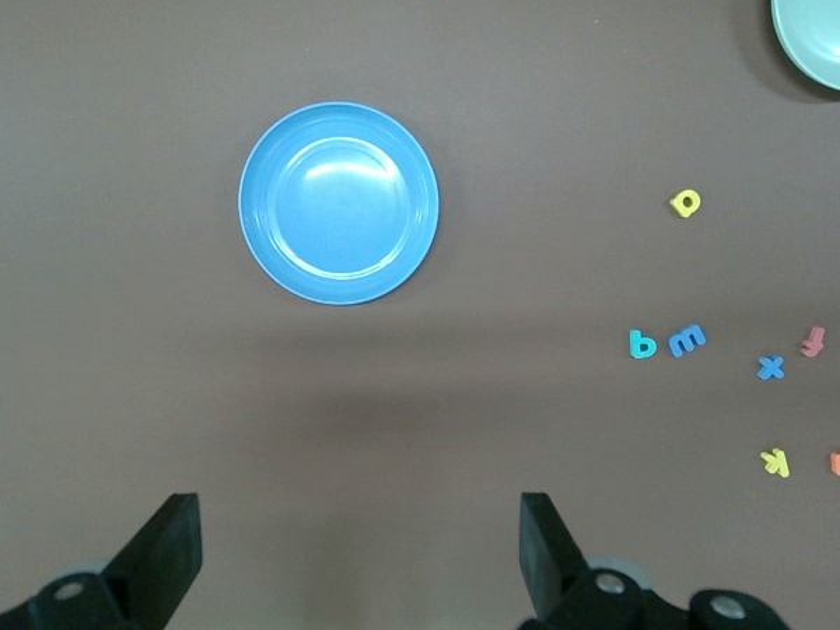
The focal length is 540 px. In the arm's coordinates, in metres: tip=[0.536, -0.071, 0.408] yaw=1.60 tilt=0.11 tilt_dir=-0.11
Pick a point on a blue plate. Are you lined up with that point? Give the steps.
Blue plate: at (338, 185)
Where the gripper would land: (392, 286)
Gap right in the image ≈ -0.053 m
Gap up in the image ≈ 0.101 m
Image right, in the arm's axes = (cos(yaw), sin(yaw)) = (cos(1.60), sin(1.60)) = (-0.029, 1.000)
Image up, in the arm's axes = (-sin(yaw), cos(yaw)) = (-1.000, -0.029)
Move = gap right * image right + gap up * image up = -0.053 * (-0.029, 1.000) + 0.101 * (-1.000, -0.029) = (-0.099, -0.056) m
New position = tip + move = (0.536, -0.071) + (-0.099, -0.056) = (0.437, -0.127) m
Length of the move = sqrt((-0.099)^2 + (-0.056)^2) = 0.114 m
Lined up (within 0.02 m)? 0.114 >= 0.02, so no
